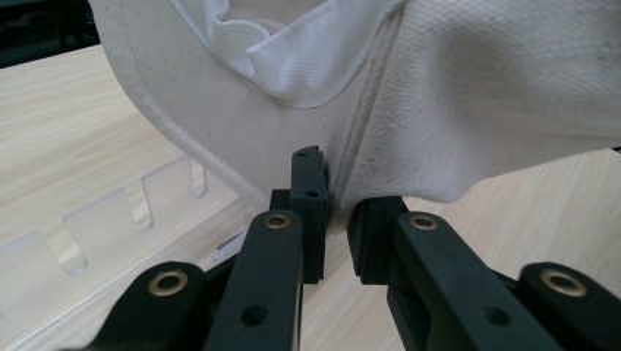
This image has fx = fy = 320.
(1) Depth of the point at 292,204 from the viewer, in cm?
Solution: That's 8.1 cm.
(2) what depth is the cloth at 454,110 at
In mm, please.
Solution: The cloth at 454,110 sits about 73 mm away.
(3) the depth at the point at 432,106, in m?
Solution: It's roughly 0.070 m from the lens.
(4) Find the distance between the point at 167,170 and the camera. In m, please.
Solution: It's about 0.186 m away.
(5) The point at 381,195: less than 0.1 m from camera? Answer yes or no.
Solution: yes
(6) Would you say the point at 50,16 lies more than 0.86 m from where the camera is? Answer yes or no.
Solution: yes
